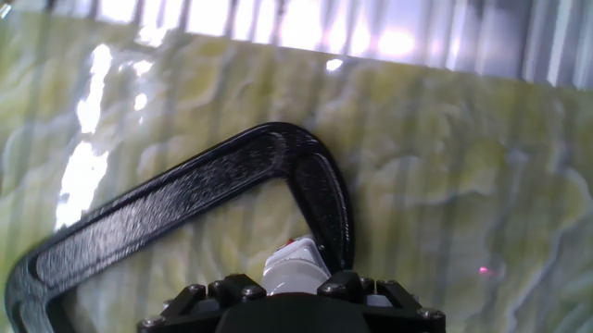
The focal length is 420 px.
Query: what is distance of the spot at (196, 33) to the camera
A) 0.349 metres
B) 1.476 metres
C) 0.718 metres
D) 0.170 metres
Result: A
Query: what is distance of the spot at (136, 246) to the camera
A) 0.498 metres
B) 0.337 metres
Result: B
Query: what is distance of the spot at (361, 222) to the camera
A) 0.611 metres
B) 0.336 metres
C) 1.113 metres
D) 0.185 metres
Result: B
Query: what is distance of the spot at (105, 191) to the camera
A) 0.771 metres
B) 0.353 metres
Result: B
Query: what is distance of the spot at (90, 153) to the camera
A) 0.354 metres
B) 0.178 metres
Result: A
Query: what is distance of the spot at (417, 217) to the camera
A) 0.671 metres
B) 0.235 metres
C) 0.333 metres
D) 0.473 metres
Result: C
